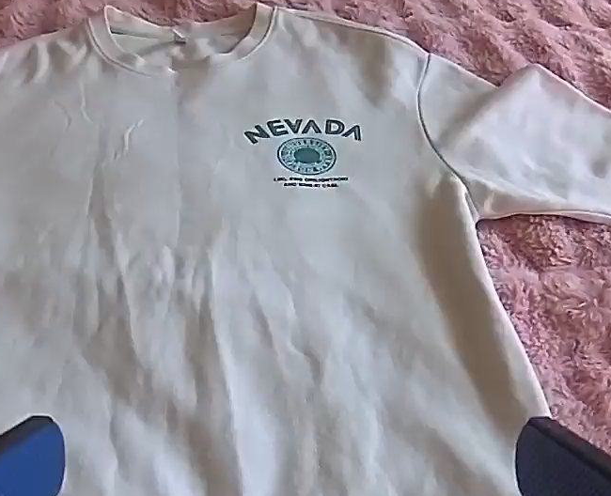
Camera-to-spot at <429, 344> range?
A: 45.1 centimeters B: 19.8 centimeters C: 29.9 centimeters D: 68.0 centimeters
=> A: 45.1 centimeters
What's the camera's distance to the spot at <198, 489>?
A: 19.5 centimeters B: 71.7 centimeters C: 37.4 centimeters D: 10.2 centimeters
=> C: 37.4 centimeters
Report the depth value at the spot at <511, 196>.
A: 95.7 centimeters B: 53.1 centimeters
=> B: 53.1 centimeters
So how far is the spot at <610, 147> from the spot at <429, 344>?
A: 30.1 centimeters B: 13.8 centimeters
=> A: 30.1 centimeters
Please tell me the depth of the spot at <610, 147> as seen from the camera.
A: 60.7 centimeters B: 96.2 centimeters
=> A: 60.7 centimeters
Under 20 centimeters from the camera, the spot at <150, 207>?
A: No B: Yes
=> A: No
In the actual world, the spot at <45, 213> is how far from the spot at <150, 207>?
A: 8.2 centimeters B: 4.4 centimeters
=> A: 8.2 centimeters
